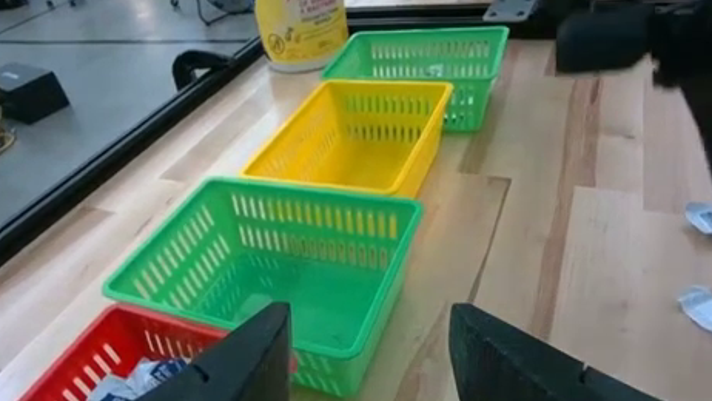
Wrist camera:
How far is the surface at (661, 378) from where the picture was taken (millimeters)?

around 242 mm

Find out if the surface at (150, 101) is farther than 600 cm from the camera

no

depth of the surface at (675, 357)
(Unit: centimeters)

around 25.1 cm

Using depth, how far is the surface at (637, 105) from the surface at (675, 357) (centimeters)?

around 26.8 cm

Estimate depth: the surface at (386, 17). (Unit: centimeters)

around 70.8 cm

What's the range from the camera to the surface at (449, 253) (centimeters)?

around 33.1 cm

